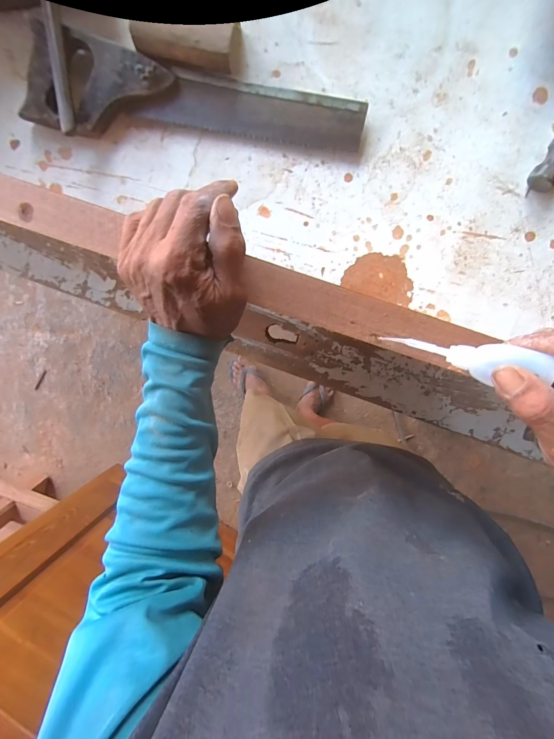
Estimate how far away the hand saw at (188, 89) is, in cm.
34.2
